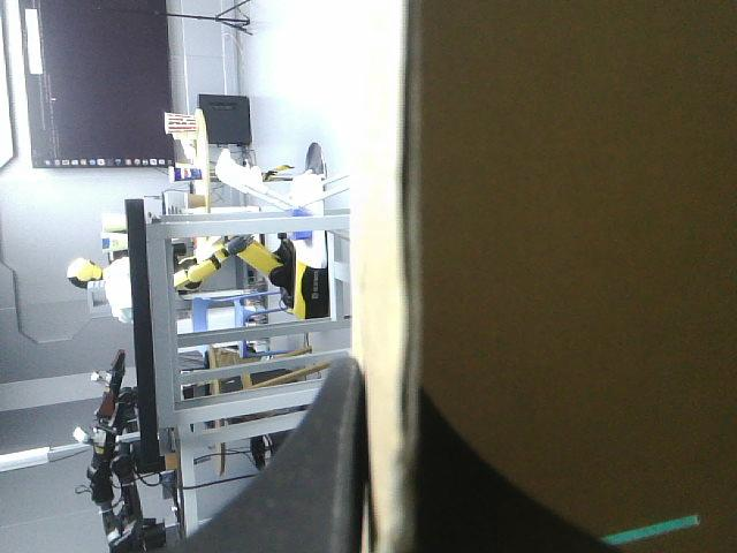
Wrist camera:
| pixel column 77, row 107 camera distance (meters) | 4.23 |
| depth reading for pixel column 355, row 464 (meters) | 0.08 |
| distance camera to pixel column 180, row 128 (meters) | 4.29 |
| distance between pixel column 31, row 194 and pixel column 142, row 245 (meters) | 3.49 |
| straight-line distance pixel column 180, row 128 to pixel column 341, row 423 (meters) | 4.52 |
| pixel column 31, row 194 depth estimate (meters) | 4.12 |
